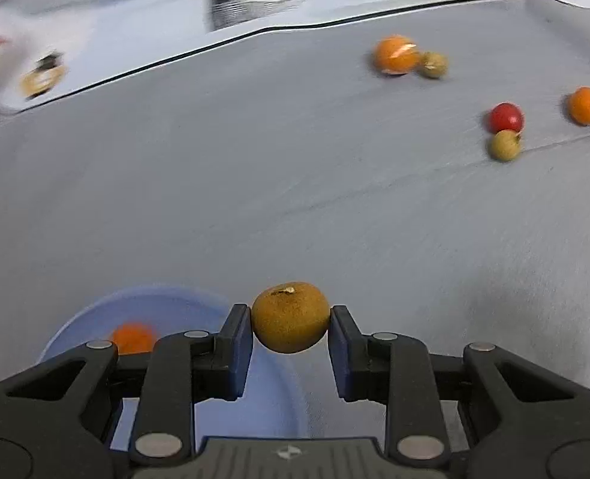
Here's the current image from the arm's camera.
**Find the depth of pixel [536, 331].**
roughly 28.6 cm

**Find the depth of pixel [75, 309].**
roughly 31.6 cm

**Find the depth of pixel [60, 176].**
roughly 37.4 cm

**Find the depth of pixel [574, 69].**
roughly 38.8 cm

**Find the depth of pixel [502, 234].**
roughly 32.3 cm

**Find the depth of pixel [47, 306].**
roughly 31.7 cm

